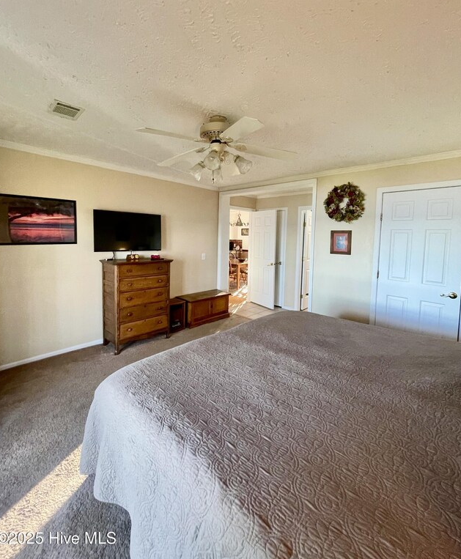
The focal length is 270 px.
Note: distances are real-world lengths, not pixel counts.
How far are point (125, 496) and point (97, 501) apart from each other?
514 mm

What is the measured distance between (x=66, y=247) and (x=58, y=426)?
6.76 feet

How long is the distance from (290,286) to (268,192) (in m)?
1.98

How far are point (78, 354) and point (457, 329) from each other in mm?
4291

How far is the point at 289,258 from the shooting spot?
18.5 ft

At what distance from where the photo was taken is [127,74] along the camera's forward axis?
1.59m

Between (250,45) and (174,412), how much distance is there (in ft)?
5.77

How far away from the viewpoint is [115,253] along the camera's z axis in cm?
376

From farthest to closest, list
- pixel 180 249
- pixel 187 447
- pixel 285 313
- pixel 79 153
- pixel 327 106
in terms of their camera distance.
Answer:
pixel 180 249
pixel 79 153
pixel 285 313
pixel 327 106
pixel 187 447

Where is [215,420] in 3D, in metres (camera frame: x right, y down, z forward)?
(-0.06, 0.58, 1.12)

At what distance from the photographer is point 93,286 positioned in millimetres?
3586

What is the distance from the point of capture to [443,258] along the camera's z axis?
2883 mm

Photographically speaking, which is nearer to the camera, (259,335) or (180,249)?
(259,335)

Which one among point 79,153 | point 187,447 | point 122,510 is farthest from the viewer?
point 79,153

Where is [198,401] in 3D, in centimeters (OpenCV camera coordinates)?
(-14, 56, 124)

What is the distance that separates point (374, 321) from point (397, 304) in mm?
349

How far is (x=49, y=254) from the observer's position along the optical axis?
318 cm

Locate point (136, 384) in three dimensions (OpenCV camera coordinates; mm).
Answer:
(-473, 532, 1366)

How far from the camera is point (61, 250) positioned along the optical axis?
10.7 ft

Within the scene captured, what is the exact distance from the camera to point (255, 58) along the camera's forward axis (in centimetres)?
142

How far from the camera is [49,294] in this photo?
3.23 m

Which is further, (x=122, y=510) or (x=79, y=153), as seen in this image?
(x=79, y=153)

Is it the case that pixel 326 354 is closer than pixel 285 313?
Yes
